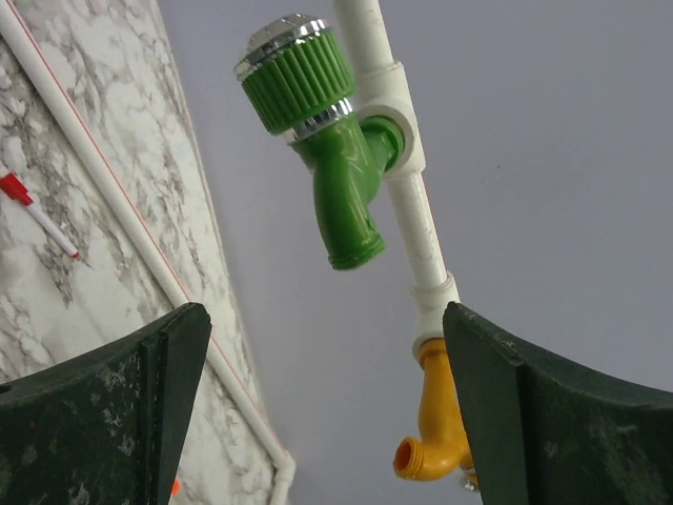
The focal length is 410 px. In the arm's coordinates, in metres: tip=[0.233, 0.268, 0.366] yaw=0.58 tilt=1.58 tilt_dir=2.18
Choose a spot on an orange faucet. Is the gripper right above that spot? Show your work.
Orange faucet: at (442, 437)
Spot straight below the gripper: left of the picture
Offset right in the picture ≈ 0.121 m
Offset up in the picture ≈ -0.010 m
Picture right, in the arm's axes = (cos(yaw), sin(yaw)) = (cos(0.58), sin(0.58)) = (0.836, 0.548)
Picture up, in the arm's axes = (-sin(yaw), cos(yaw)) = (-0.548, 0.836)
Move = offset right × picture right + offset up × picture up = 0.121 × (0.836, 0.548) + (-0.010) × (-0.548, 0.836) = (0.107, 0.058) m
New position = tip + move = (0.233, 0.268) + (0.107, 0.058) = (0.340, 0.326) m
Length of the move = √(0.107² + 0.058²) = 0.122 m
Lined up (within 0.02 m)? 0.122 ≥ 0.02, so no
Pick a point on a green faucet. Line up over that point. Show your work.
Green faucet: at (326, 158)
Spot straight below the gripper: left of the picture
Offset right in the picture ≈ -0.036 m, ignoring height (the point only appears right of the landing spot because of the viewpoint)
Offset up in the picture ≈ 0.037 m
Picture right, in the arm's axes = (cos(yaw), sin(yaw)) = (cos(0.58), sin(0.58)) = (0.836, 0.548)
Picture up, in the arm's axes = (-sin(yaw), cos(yaw)) = (-0.548, 0.836)
Move = offset right × picture right + offset up × picture up = -0.036 × (0.836, 0.548) + 0.037 × (-0.548, 0.836) = (-0.050, 0.011) m
New position = tip + move = (0.233, 0.268) + (-0.050, 0.011) = (0.183, 0.279) m
Length of the move = √((-0.050)² + 0.011²) = 0.051 m
Already lined up (within 0.02 m)? 0.051 ≥ 0.02, so no
